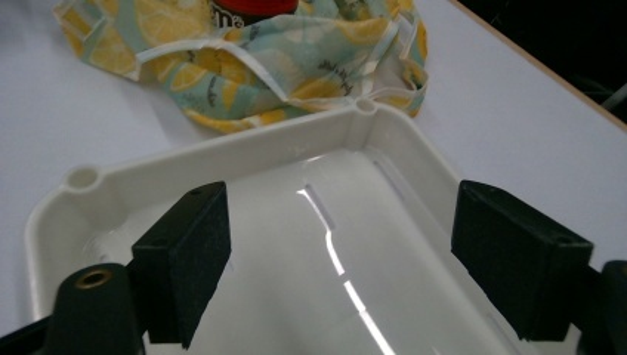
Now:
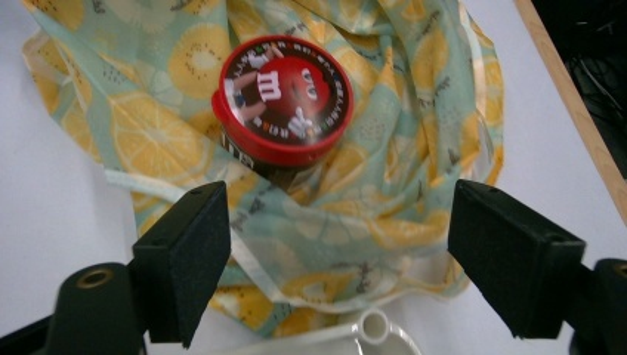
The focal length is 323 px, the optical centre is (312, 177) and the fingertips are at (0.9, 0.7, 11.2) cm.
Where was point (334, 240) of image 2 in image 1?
[314, 38]
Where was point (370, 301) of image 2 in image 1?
[356, 97]
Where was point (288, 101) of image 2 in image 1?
out of view
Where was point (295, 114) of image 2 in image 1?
out of view
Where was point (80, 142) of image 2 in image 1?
[108, 68]
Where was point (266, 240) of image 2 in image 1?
[268, 51]
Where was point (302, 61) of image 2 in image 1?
out of view
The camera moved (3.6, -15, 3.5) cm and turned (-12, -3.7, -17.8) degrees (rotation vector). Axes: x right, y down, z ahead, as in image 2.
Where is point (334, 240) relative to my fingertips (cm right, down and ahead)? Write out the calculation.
Same point in image 1: (314, 38)
Lens distortion: small
With the camera's turn undone = (314, 38) rotated by (12, 3.7, 17.8) degrees = (396, -40)
Parallax in y = -40 - 240 = -280 px
Pixels from centre = -40 - 177 = -217 px
Depth = (focal length * move down - pixels from centre * move ahead) / parallax = (323 * (-15) - (-217) * 3.5) / (-280) = (-4845 - (-759.5)) / (-280) = -4085.5 / (-280) = 14.6 cm
Right of the camera = (x - centre x) * depth / focal length = (334 - 312) * 14.6 / 323 = 1.0 cm
Down from the camera = (y - centre y) * depth / focal length = (240 - 177) * 14.6 / 323 = 2.8 cm
Offset = (right, down, depth) - fingertips = (1.0, 2.8, 14.6) - (0.9, 0.7, 11.2) = (0.1, 2.1, 3.4) cm
Between the fingers? no
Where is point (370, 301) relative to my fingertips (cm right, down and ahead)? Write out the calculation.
Same point in image 1: (356, 97)
Lens distortion: small
With the camera's turn undone = (356, 97) rotated by (12, 3.7, 17.8) degrees = (417, 42)
Parallax in y = 42 - 301 = -259 px
Pixels from centre = 42 - 177 = -135 px
Depth = (focal length * move down - pixels from centre * move ahead) / parallax = (323 * (-15) - (-135) * 3.5) / (-259) = (-4845 - (-472.5)) / (-259) = -4372.5 / (-259) = 16.9 cm
Right of the camera = (x - centre x) * depth / focal length = (370 - 312) * 16.9 / 323 = 3.0 cm
Down from the camera = (y - centre y) * depth / focal length = (301 - 177) * 16.9 / 323 = 6.5 cm
Offset = (right, down, depth) - fingertips = (3.0, 6.5, 16.9) - (0.9, 0.7, 11.2) = (2.1, 5.8, 5.7) cm
Between the fingers? no
